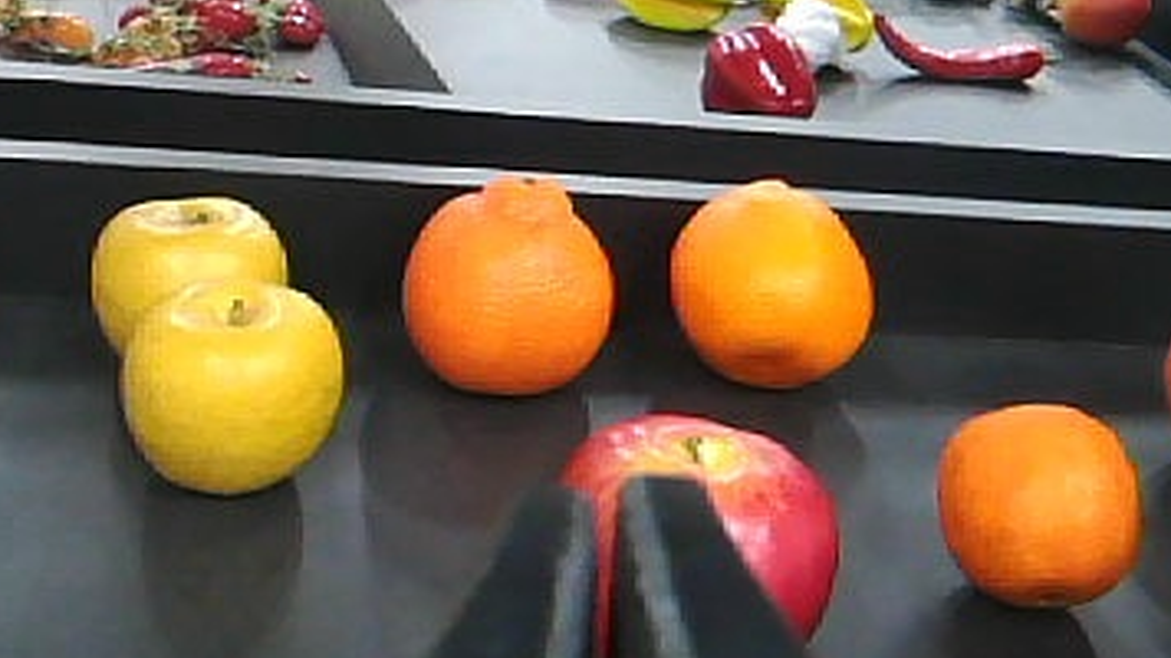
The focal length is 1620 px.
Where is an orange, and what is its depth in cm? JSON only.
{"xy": [771, 278], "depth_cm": 73.0}
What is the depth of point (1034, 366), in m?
0.84
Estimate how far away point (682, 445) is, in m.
0.54
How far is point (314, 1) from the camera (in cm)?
125.1
